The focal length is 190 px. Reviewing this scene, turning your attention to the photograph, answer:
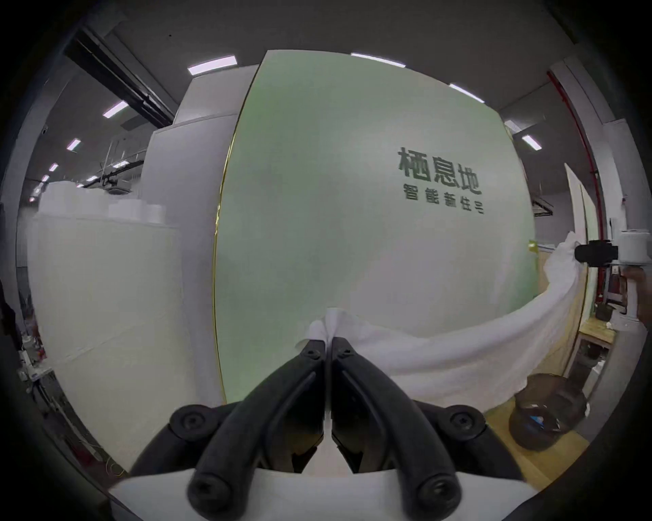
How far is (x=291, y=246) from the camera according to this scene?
38.1 cm

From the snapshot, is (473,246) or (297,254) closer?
(297,254)

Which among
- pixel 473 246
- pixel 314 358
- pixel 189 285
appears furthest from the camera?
pixel 473 246

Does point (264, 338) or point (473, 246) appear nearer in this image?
point (264, 338)

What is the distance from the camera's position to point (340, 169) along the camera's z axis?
0.404 meters

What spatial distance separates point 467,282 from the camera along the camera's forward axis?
0.429m

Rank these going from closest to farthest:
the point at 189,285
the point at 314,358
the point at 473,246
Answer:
the point at 314,358
the point at 189,285
the point at 473,246

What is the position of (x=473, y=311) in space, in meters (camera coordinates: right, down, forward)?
(0.410, 0.142, 0.427)

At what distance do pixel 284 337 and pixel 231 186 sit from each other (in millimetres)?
341

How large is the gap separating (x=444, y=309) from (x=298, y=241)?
0.385 meters

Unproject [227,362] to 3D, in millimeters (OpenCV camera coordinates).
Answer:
(-216, 223, 349)

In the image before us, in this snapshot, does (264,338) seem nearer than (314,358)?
No

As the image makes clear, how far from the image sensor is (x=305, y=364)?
3.23 inches

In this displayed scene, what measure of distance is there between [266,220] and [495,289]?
2.208 ft

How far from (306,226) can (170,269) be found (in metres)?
0.284

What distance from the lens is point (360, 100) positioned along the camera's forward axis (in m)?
0.427

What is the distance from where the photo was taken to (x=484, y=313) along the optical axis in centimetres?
43.2

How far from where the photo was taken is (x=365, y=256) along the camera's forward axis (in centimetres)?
39.9

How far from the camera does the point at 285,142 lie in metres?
0.391

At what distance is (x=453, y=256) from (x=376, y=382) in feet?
1.562

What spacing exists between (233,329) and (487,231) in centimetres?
72.9

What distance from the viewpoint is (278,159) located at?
0.387 m

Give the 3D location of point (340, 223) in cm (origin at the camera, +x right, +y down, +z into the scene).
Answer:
(3.0, -7.9, 39.6)
